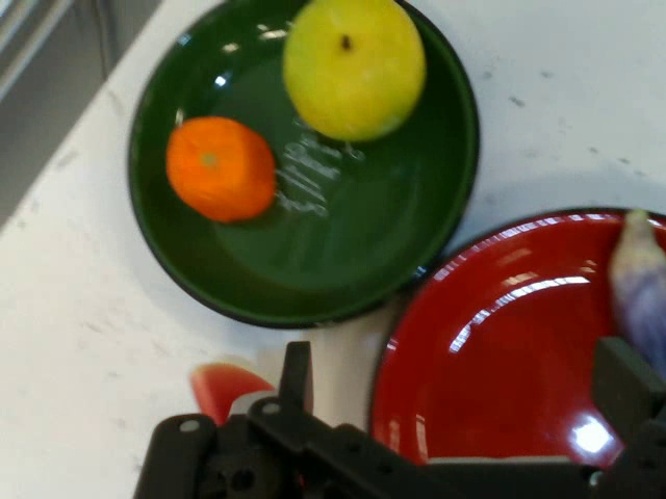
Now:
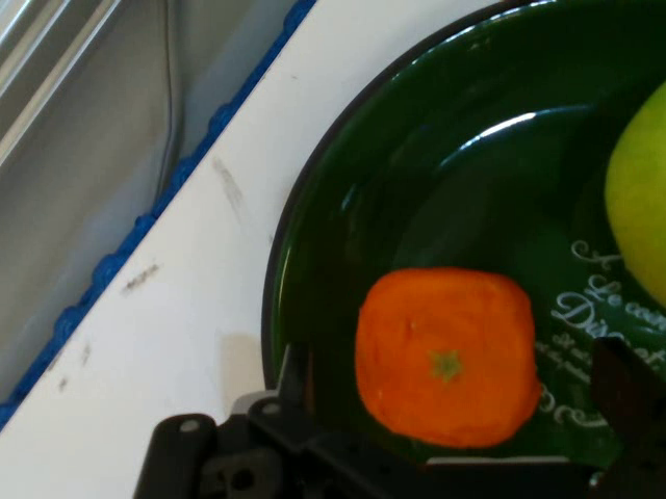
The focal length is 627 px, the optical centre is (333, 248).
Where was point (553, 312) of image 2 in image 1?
[284, 153]
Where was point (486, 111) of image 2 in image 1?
[249, 52]
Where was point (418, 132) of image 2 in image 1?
[213, 63]
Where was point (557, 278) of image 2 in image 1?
[287, 136]
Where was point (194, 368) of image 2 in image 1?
[96, 207]
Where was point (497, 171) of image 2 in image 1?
[257, 84]
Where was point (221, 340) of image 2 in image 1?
[112, 190]
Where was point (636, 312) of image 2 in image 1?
[324, 149]
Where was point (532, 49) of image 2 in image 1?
[266, 17]
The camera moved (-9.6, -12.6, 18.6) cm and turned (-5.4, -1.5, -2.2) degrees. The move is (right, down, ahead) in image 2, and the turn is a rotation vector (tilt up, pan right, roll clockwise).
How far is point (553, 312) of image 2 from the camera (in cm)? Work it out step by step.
Same point in image 1: (284, 153)
Lens distortion: small
Corrected for the turn = (284, 153) rotated by (5.4, 1.5, 2.2) degrees = (305, 90)
Shift in x = 305 - 553 = -248 px
Pixels from centre = 305 - 333 = -28 px
Depth = (focal length · move right - pixels from centre · move ahead) / shift = (627 · (-9.6) - (-28) · 18.6) / (-248) = (-6019.2 - (-520.8)) / (-248) = -5498.4 / (-248) = 22.2 cm
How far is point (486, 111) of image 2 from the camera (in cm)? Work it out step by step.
Same point in image 1: (249, 52)
Lens distortion: small
Corrected for the turn = (249, 52) rotated by (5.4, 1.5, 2.2) degrees = (272, -17)
Shift in x = 272 - 486 = -214 px
Pixels from centre = 272 - 333 = -61 px
Depth = (focal length · move right - pixels from centre · move ahead) / shift = (627 · (-9.6) - (-61) · 18.6) / (-214) = (-6019.2 - (-1134.6)) / (-214) = -4884.6 / (-214) = 22.8 cm
